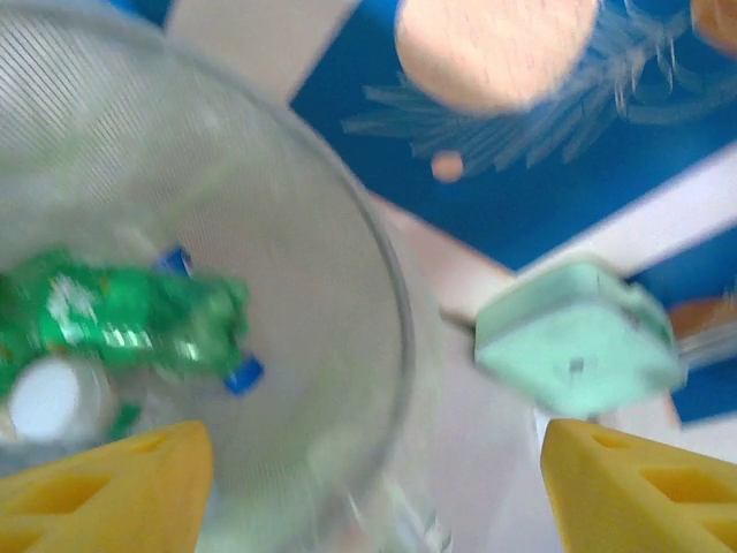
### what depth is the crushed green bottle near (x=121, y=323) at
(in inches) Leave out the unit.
9.6

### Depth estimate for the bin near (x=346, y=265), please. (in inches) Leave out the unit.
11.5

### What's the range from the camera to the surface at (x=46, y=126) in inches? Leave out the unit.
9.6

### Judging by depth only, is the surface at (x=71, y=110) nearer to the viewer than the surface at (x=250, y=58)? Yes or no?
yes

